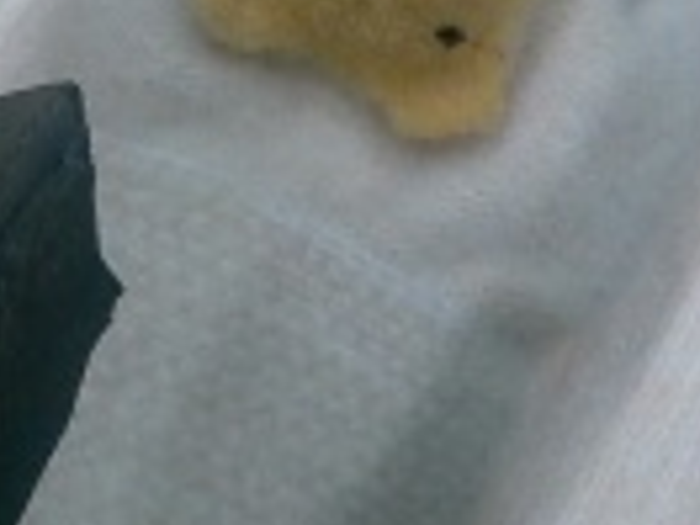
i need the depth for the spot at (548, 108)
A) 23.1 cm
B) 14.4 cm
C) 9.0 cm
B
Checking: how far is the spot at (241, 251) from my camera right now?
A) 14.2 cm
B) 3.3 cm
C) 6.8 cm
A
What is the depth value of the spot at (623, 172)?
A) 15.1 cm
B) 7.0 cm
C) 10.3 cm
A
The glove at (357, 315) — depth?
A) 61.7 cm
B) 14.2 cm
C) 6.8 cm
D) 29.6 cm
B
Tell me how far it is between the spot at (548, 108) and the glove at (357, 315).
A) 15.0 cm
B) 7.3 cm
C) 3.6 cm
C
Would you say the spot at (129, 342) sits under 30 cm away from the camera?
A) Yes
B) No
A
